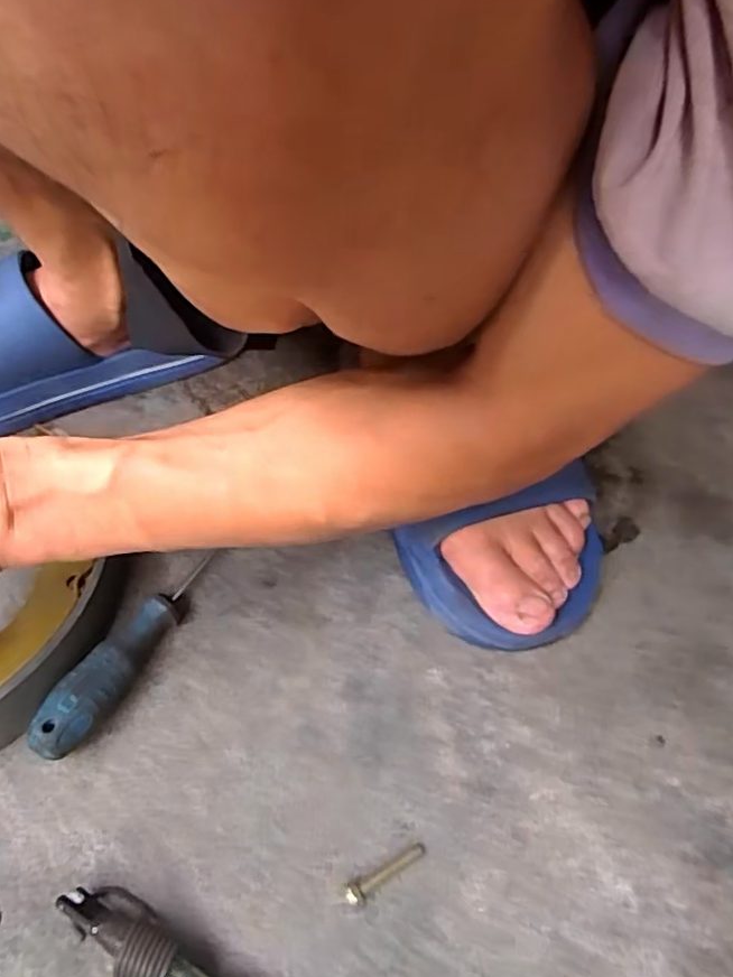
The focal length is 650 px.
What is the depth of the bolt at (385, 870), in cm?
29.0
